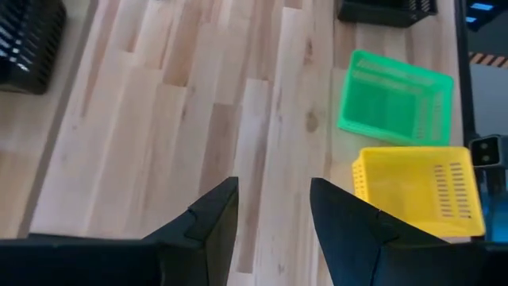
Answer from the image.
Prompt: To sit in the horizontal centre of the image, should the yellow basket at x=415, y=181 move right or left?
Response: left

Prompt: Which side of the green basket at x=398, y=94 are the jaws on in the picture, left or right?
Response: left

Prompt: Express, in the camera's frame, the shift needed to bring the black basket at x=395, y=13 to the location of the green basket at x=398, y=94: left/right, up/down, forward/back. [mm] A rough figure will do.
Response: right: 4 mm, down: 134 mm, forward: 2 mm

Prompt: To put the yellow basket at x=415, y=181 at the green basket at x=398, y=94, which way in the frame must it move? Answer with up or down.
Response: up

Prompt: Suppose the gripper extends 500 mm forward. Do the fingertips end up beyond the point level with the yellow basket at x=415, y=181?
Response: yes

